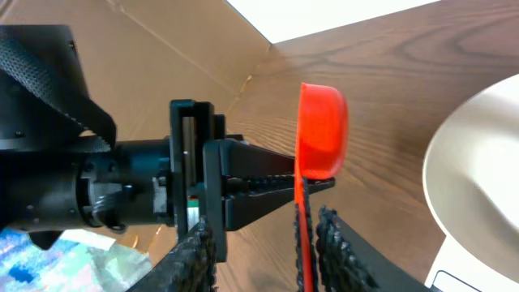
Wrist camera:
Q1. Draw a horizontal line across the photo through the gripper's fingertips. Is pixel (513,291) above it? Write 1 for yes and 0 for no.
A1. 0

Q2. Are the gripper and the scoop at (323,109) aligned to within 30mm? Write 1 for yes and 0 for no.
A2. 0

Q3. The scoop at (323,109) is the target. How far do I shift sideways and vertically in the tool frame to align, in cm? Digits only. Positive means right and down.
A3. [3.9, -2.4]

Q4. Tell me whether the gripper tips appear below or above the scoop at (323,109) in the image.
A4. below

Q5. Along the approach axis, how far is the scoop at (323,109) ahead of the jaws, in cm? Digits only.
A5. 8.2

